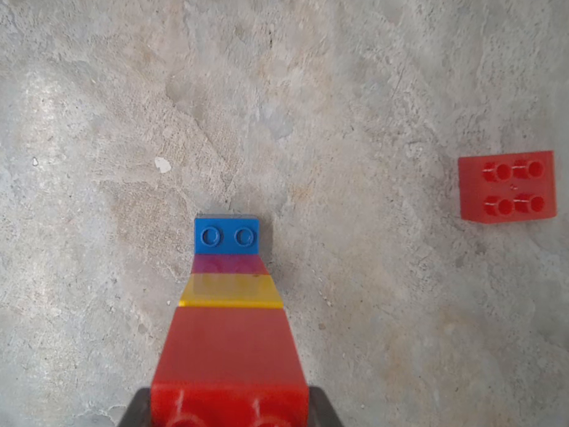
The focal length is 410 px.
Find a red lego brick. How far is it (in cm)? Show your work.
Pixel: (509, 183)
Edge pixels: (504, 154), (509, 221)
Apparent size = √((509 - 504)² + (221 - 154)²) = 67 px
Actual size ≈ 3.2 cm
Depth = focal length × actual size / apparent size = 410 × 3.2 / 67 = 19.6 cm
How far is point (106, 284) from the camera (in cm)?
22.1
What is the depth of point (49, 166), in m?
0.220
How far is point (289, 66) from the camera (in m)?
0.223
